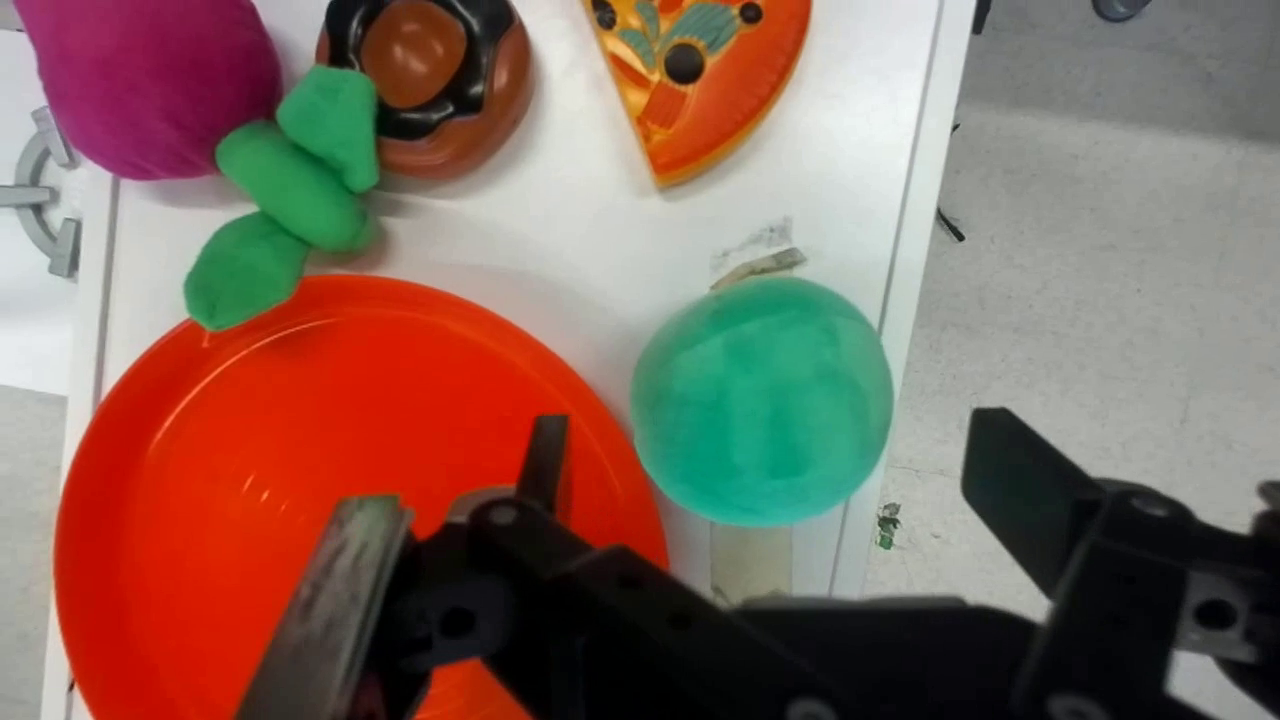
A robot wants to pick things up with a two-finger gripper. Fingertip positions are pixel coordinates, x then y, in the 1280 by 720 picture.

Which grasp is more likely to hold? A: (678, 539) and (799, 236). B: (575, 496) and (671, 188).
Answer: A

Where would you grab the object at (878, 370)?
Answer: [[628, 504], [879, 283]]

